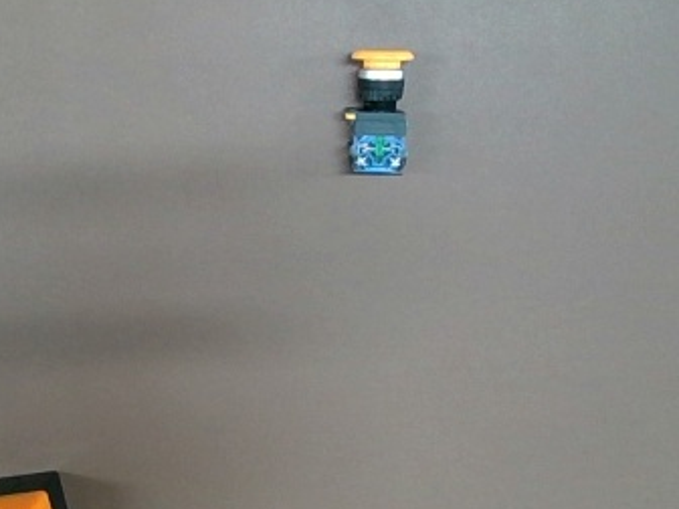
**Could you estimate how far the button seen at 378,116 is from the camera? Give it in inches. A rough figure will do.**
Depth: 20 in.

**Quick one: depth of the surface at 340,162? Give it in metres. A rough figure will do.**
Its depth is about 0.54 m.

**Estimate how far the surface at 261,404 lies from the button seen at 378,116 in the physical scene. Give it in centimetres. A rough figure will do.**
That's roughly 22 cm.

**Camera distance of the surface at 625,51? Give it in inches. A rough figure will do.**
Close to 21 in.

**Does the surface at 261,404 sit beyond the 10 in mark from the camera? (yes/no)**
yes

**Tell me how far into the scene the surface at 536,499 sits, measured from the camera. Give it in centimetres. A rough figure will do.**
Its depth is about 60 cm.

